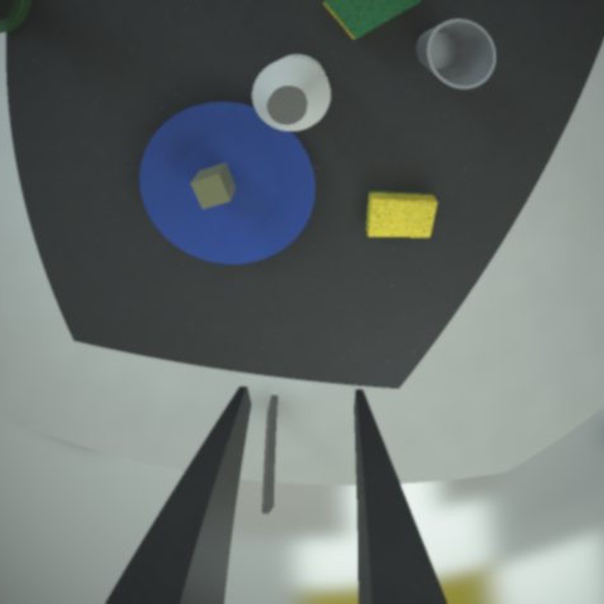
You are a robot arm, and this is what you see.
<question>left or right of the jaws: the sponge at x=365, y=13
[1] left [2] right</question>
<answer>2</answer>
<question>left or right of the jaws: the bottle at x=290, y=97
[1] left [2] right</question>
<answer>1</answer>
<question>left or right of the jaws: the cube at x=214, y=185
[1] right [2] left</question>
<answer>2</answer>
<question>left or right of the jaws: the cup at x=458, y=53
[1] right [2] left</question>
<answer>1</answer>
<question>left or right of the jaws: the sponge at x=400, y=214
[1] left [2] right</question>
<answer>2</answer>
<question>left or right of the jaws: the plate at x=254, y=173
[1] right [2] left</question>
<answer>2</answer>
